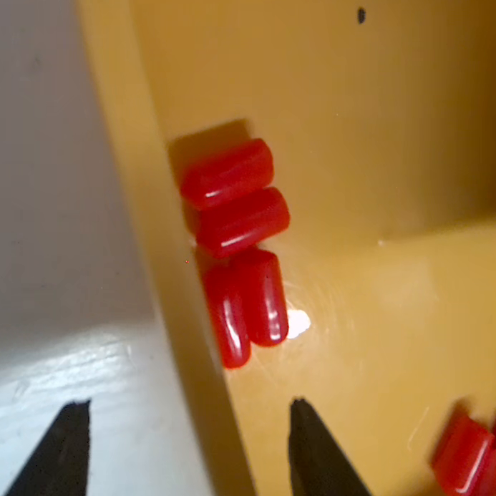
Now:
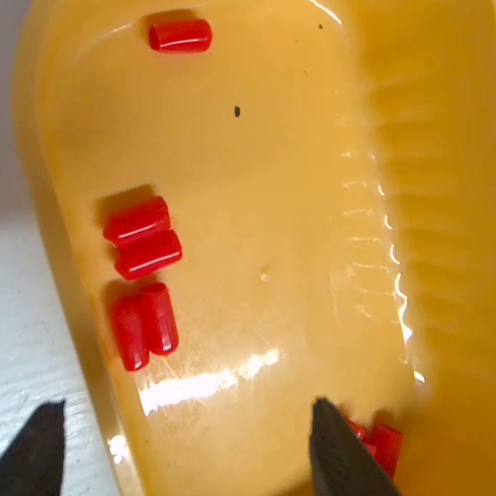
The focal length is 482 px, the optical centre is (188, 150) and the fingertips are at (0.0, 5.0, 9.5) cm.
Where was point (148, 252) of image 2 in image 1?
[242, 219]
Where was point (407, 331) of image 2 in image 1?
out of view
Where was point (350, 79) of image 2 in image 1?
out of view
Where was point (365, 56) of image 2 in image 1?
out of view
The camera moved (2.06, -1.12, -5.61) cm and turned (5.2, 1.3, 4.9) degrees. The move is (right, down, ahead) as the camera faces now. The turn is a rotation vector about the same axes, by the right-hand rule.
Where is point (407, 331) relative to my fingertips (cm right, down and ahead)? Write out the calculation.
Same point in image 1: out of view, so can't triangulate
Estimated depth: about 22.3 cm
Right of the camera: about 10.2 cm
Down from the camera: about 7.8 cm
Offset = (right, down, depth) - fingertips = (10.2, 7.8, 22.3) - (0.0, 5.0, 9.5) = (10.2, 2.8, 12.8) cm
Would the fingertips close on that exact spot? no
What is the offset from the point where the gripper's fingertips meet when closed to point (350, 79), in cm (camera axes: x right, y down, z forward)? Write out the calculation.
Same point in image 1: out of view, so can't triangulate
Estimated depth: about 21.2 cm
Right of the camera: about 7.1 cm
Down from the camera: about -2.9 cm
Offset = (right, down, depth) - fingertips = (7.1, -2.9, 21.2) - (0.0, 5.0, 9.5) = (7.1, -7.9, 11.7) cm
Would the fingertips close on that exact spot? no
